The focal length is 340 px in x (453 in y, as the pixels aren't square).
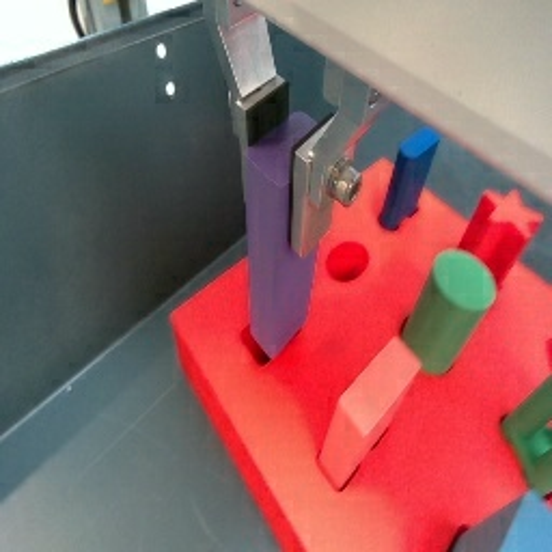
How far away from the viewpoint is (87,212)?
22.5 centimetres

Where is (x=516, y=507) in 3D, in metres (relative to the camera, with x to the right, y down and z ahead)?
(0.092, 0.065, 0.125)

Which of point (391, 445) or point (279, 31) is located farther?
point (279, 31)

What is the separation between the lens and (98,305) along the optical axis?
0.806ft

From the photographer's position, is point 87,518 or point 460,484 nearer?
point 460,484

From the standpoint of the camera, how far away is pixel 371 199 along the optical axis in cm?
29.0

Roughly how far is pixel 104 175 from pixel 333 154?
0.585 feet

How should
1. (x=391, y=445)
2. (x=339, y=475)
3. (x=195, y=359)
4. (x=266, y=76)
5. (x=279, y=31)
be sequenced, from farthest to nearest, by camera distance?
1. (x=279, y=31)
2. (x=195, y=359)
3. (x=391, y=445)
4. (x=339, y=475)
5. (x=266, y=76)

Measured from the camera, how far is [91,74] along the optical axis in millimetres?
206

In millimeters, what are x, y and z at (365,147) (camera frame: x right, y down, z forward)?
(107, -107, 374)

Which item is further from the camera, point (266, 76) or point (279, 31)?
point (279, 31)

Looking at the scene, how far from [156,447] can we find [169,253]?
0.113 metres

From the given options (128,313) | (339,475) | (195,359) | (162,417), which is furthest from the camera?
(128,313)

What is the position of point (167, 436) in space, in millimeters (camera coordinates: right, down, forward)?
(-70, 82, 228)

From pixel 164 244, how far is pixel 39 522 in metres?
0.158

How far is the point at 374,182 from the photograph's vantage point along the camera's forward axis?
30.3 centimetres

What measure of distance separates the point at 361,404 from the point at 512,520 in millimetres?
60

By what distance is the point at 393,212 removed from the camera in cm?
26.1

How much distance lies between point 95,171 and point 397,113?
29.6 cm

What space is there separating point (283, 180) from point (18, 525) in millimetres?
218

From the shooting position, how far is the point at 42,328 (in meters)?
0.223

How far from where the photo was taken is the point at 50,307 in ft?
0.733

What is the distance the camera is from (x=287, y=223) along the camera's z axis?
0.144 metres
